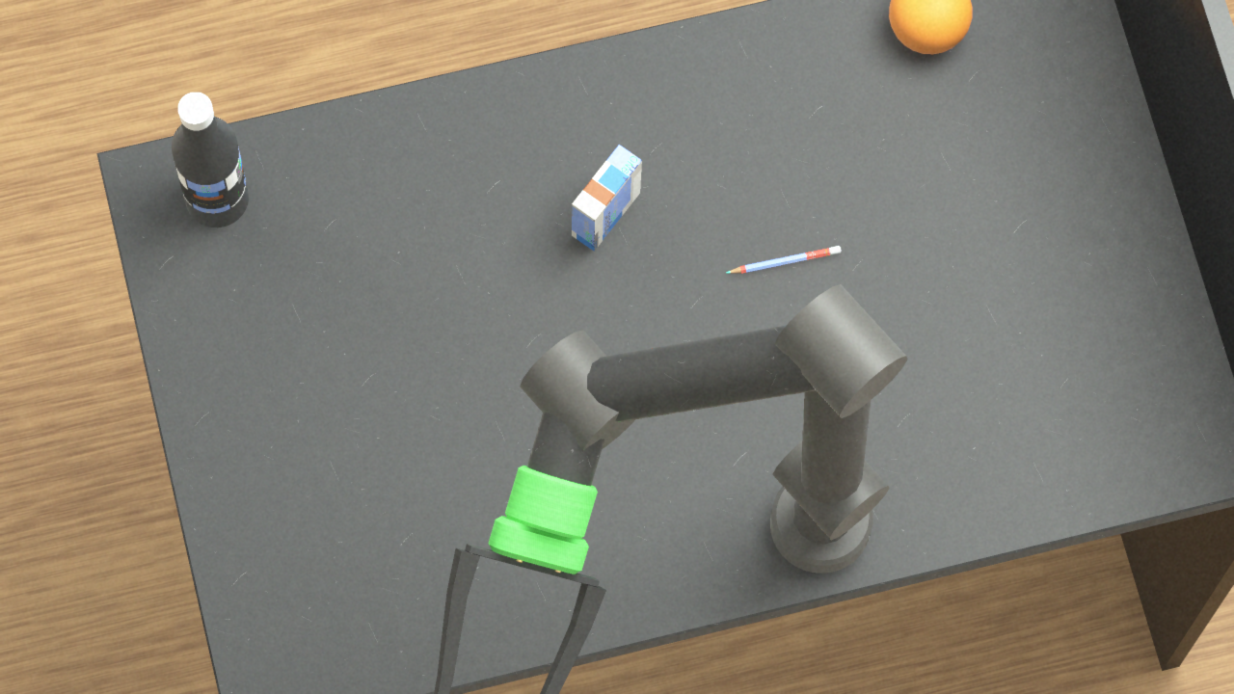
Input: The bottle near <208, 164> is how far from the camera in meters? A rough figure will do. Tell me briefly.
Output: Roughly 3.5 metres.
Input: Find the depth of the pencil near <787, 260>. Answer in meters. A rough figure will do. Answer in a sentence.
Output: Its depth is about 3.6 metres.
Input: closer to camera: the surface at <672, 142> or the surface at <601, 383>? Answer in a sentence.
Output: The surface at <601, 383> sits closer.
